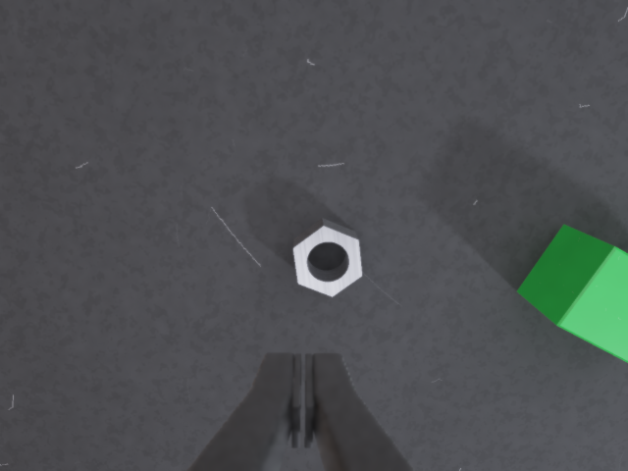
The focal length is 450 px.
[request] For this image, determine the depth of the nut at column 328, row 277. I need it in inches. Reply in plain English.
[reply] The estimated depth of the nut at column 328, row 277 from the camera is 9.0 in.
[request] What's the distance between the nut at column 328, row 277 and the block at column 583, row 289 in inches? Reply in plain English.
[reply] A straight line from the nut at column 328, row 277 to the block at column 583, row 289 would be 4.6 in long.
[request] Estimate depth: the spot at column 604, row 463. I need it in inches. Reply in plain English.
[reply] The distance between the lens and the spot at column 604, row 463 is 10.9 in.
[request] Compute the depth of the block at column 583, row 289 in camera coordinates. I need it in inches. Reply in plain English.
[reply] The depth of the block at column 583, row 289 is 7.9 in.
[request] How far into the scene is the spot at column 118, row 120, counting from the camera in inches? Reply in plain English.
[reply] The spot at column 118, row 120 has a depth from the camera of 8.5 in.
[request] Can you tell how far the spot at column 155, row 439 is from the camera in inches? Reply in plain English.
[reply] The distance from the camera to the spot at column 155, row 439 is 10.4 in.
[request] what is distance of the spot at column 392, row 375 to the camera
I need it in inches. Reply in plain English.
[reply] Along the camera's viewing axis, the spot at column 392, row 375 is 10.1 in out.
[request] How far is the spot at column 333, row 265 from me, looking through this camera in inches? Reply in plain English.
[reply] Seen from the camera, the spot at column 333, row 265 lies at a depth of 9.4 in.
